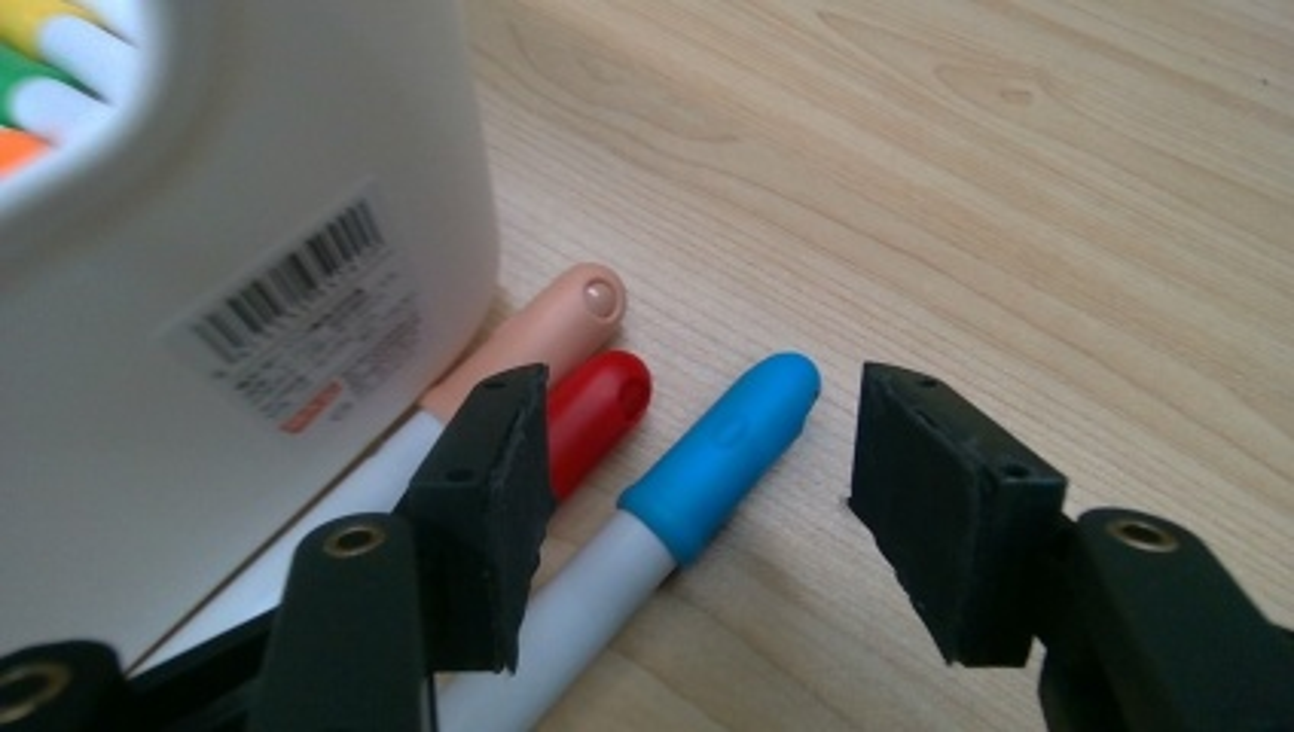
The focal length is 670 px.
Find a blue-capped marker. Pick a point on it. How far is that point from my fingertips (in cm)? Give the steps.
Where the fingertips would meet: pixel (698, 404), depth ≈ 11.2 cm
Blue-capped marker: pixel (682, 504), depth ≈ 11.5 cm
Forward = object depth - fingertip depth = 11.5 - 11.2 = 0.3 cm
Right of the fingertips ≈ -0.3 cm
Down from the fingertips ≈ 1.8 cm
Straight-line distance = √(forward² + right² + down²) = √(0.3² + (-0.3)² + 1.8²) = 1.8 cm
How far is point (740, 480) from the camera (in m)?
0.118
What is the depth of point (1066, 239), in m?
0.163
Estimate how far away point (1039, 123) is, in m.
0.181
